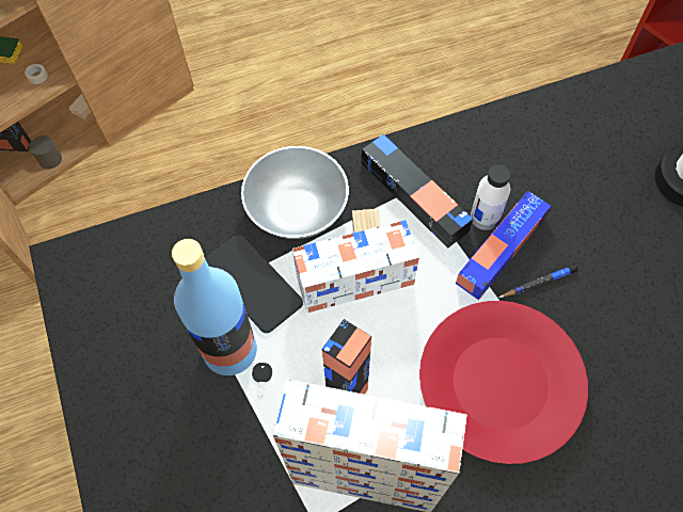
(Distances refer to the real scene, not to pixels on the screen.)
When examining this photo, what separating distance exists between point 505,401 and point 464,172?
37.3cm

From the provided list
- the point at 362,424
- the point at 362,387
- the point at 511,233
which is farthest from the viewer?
the point at 511,233

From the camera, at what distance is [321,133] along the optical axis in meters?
2.046

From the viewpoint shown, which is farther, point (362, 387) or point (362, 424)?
point (362, 387)

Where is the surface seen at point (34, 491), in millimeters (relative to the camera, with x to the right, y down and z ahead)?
(-678, 520, 1621)

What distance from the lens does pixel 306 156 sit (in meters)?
1.124

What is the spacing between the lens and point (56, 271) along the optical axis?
1.083m

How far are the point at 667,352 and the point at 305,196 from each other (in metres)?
0.573

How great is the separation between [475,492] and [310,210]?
1.549 feet

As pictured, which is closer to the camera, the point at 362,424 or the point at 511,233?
the point at 362,424

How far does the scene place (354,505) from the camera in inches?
36.54

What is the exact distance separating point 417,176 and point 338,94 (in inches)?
42.23

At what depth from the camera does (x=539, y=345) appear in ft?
3.316

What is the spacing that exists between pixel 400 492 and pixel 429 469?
0.158 meters

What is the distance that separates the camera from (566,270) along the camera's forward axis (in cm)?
106.1

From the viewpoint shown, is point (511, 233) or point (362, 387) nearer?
point (362, 387)

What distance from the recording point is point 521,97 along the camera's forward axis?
1.218 m

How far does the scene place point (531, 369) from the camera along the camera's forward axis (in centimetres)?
100.0

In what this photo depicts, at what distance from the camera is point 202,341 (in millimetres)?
891

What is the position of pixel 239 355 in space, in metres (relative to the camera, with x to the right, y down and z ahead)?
(-0.133, 0.131, 0.956)

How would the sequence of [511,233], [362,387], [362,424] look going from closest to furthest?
[362,424] → [362,387] → [511,233]

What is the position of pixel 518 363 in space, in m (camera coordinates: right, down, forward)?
(0.245, 0.149, 1.004)

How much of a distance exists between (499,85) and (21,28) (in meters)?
1.304
